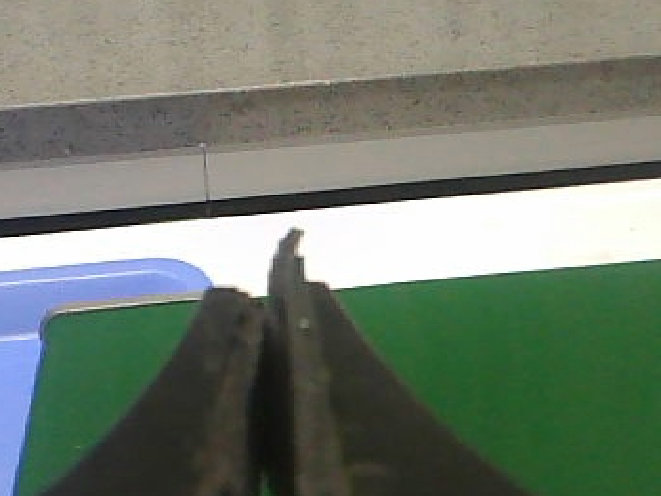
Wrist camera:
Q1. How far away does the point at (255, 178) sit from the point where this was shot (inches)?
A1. 24.2in.

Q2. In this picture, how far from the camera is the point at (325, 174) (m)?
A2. 0.619m.

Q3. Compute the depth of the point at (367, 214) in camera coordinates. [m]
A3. 0.625m.

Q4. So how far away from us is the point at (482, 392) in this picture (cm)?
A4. 39.3cm.

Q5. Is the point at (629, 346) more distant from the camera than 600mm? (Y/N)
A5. N.

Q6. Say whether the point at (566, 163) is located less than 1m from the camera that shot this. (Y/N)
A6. Y.

